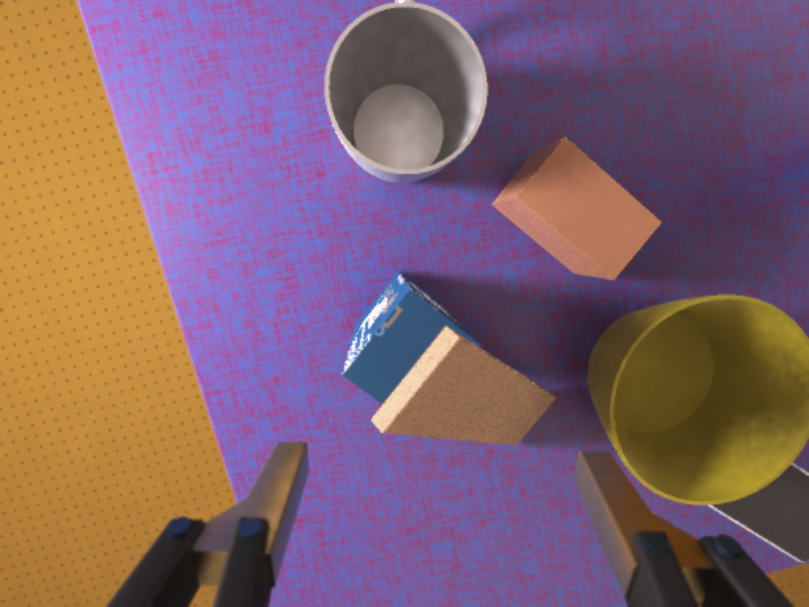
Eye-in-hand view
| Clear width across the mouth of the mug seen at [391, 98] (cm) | 8.5 |
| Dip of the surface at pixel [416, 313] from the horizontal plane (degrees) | 0 |
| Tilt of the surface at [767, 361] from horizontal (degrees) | 75 |
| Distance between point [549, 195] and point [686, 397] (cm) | 22.7 |
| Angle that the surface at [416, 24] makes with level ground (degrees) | 89 |
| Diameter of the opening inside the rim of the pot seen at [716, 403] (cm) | 14.3 |
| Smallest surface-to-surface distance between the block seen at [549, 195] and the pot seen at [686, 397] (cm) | 3.6 |
